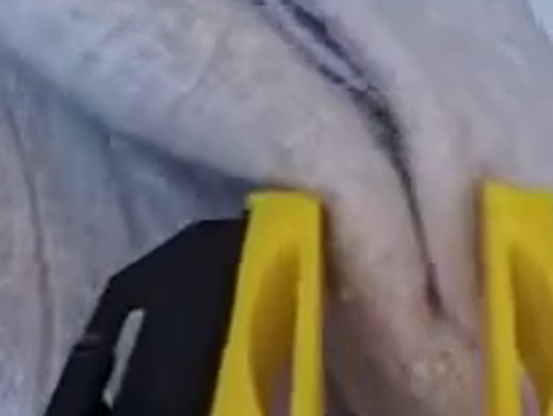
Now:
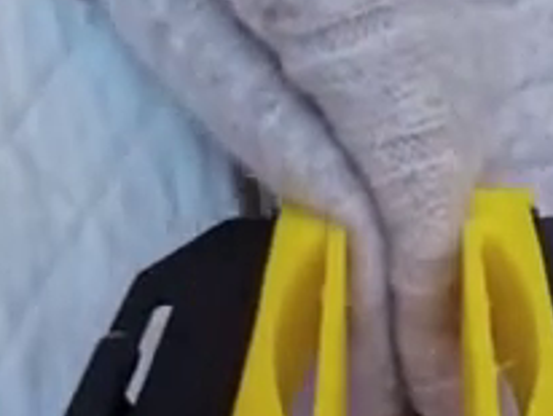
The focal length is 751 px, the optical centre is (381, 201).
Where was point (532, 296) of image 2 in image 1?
moved
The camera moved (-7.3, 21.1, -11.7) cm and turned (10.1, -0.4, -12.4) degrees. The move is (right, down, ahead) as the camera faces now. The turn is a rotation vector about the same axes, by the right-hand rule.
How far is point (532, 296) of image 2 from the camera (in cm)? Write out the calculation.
Same point in image 1: it moved, so can't triangulate
Depth by eye ≈ 9.9 cm
